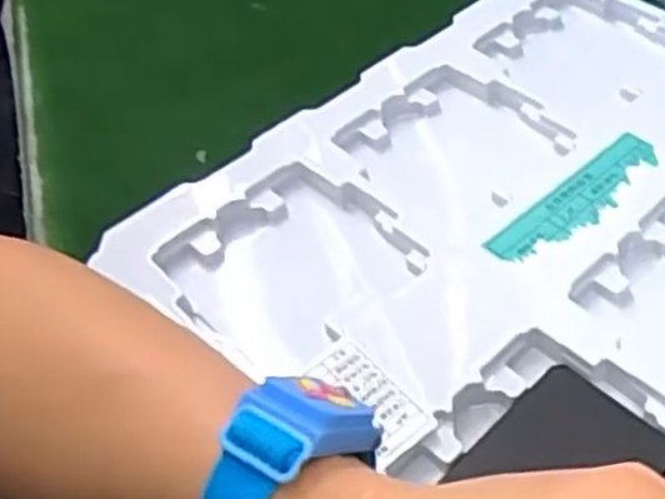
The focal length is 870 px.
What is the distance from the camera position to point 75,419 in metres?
0.263

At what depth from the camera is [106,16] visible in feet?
1.742

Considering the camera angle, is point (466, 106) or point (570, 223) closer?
point (570, 223)

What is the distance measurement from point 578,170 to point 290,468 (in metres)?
0.222

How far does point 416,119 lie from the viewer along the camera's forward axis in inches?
16.96

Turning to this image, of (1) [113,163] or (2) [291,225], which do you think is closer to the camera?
(2) [291,225]

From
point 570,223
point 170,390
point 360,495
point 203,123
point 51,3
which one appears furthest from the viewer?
point 51,3

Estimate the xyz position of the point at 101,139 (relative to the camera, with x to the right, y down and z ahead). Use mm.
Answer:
(-120, -59, 472)

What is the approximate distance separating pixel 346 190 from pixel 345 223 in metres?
0.015

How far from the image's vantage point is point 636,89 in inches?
16.49

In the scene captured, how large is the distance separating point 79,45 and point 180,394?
32.4cm

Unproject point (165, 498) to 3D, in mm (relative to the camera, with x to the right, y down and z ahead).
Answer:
(-47, 71, 260)

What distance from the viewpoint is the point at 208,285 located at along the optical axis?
380 millimetres

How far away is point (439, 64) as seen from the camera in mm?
446

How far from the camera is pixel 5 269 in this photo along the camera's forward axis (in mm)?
308

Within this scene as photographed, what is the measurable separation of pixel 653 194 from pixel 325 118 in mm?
158

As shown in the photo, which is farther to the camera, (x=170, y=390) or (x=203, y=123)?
(x=203, y=123)

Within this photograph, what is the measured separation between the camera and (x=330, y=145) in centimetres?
41.1

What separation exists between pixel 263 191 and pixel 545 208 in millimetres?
126

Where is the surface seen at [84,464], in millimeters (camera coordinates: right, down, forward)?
(-71, 62, 266)

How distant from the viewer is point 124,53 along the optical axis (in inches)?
19.88

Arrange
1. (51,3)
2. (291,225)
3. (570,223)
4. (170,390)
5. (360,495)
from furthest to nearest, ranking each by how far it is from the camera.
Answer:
1. (51,3)
2. (291,225)
3. (570,223)
4. (170,390)
5. (360,495)

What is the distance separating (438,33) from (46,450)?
294mm
